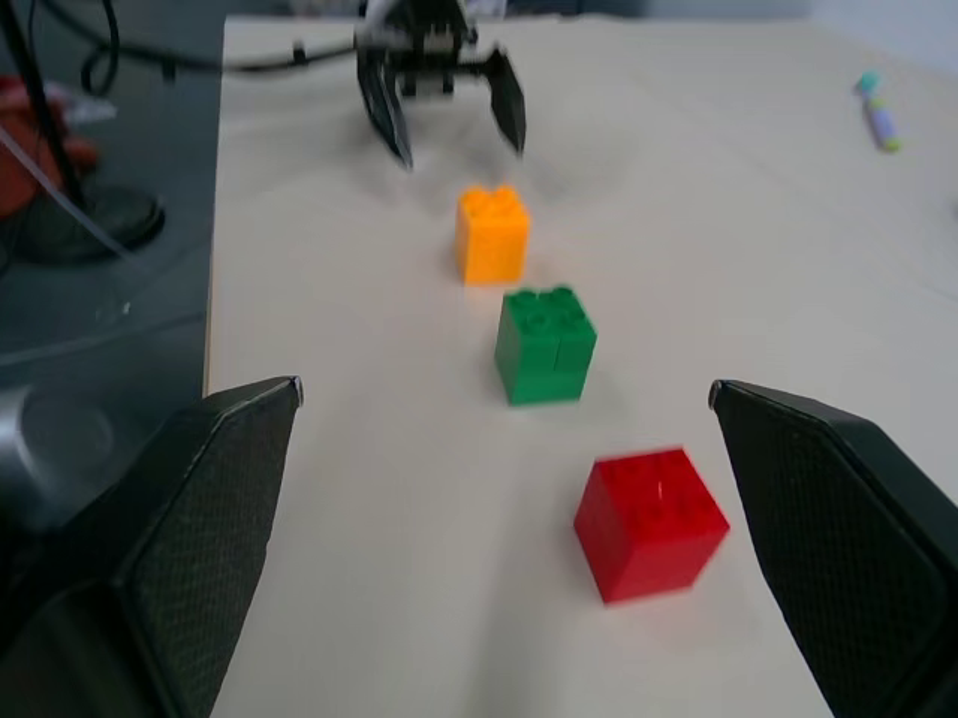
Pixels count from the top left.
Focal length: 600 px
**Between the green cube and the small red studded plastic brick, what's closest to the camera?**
small red studded plastic brick

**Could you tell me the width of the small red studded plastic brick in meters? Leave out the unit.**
0.047

